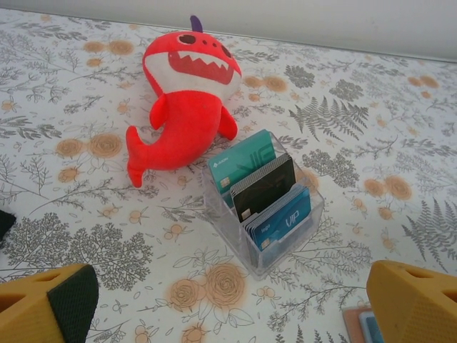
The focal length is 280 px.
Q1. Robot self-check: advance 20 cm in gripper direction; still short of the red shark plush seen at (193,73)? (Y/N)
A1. Y

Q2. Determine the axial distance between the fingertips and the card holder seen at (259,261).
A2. 14.0 cm

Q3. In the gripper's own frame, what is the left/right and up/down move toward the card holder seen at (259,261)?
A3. Right 3.0 cm, down 12.4 cm

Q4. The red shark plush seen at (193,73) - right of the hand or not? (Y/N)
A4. N

